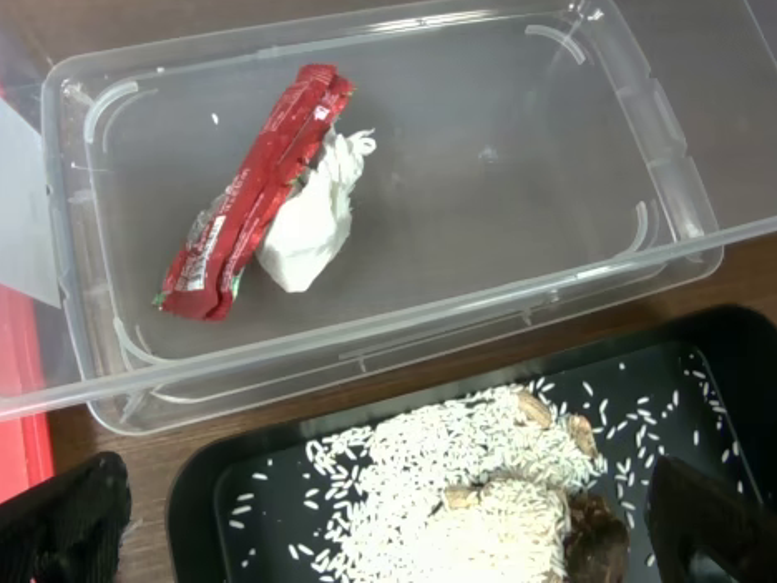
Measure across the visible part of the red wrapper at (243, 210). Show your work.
Real size ~ 13.0 cm
Edge pixels: (184, 315), (327, 64)
Apparent size = sqrt((327 - 184)**2 + (315 - 64)**2) = 289 px
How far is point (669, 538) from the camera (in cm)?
8.7
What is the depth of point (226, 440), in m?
0.21
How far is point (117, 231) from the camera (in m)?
0.25
